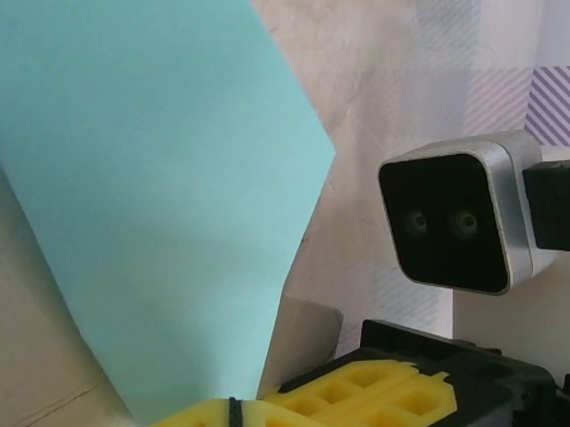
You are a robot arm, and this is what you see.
<question>Of the two, the surface at (32, 417) and the surface at (527, 165), which is closest to the camera? Format: JSON</question>
<answer>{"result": "surface at (32, 417)"}</answer>
<question>Guess how far the surface at (62, 226) is from the lens. [inches] Format: JSON</question>
<answer>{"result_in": 3.0}</answer>
<question>camera distance: the surface at (55, 267) less than the surface at (421, 42)? Format: JSON</question>
<answer>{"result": true}</answer>
<question>I'd like the distance from the camera to the surface at (70, 211). [inches] Format: JSON</question>
<answer>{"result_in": 3.0}</answer>
<question>From where this photo was taken, how far away is the surface at (194, 418) (inches)? Format: JSON</question>
<answer>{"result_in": 3.1}</answer>
